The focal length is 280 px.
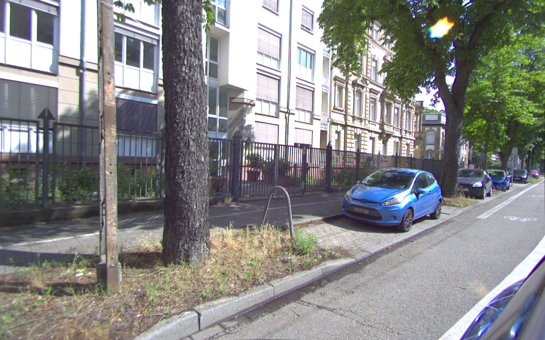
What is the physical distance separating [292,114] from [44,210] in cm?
1604

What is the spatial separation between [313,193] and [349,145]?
46.4 feet

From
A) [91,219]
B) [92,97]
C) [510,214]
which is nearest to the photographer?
[91,219]

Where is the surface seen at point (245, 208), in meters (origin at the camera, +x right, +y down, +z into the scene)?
(-0.64, 1.14, 7.97)

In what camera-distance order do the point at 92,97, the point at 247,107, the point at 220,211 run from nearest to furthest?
the point at 220,211 → the point at 92,97 → the point at 247,107

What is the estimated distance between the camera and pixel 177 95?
342 centimetres

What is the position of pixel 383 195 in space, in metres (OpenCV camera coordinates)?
(2.75, 0.68, 6.79)

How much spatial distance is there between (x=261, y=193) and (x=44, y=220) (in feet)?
22.4

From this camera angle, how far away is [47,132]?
34.8 ft

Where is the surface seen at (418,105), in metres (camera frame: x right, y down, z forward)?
(19.18, -7.61, 36.10)

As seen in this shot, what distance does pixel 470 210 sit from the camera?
10389 millimetres

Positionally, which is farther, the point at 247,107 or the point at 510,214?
the point at 247,107

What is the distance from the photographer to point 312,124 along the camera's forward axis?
21431 millimetres

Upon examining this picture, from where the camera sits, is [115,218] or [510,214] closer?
[115,218]

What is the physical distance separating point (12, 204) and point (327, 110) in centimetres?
2061

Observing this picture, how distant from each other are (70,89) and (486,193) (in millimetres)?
19120

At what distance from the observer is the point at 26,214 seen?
5.56 m

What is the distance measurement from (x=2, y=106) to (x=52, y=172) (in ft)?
8.52

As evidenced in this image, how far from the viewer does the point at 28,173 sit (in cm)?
576

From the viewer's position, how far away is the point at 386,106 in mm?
30091

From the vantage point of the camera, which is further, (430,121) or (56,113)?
(430,121)

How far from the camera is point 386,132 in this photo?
97.5 feet

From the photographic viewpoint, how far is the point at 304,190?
11794 mm
